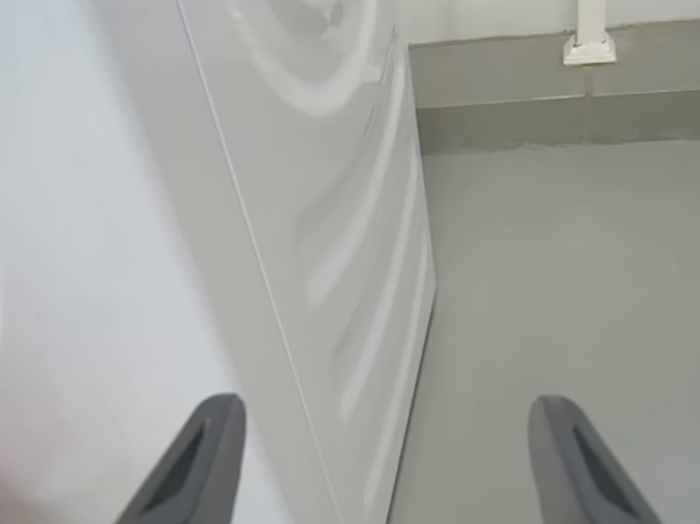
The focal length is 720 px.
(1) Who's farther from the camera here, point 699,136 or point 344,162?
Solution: point 699,136
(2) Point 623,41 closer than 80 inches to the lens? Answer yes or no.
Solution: yes
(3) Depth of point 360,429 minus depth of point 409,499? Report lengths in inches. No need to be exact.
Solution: -4 inches
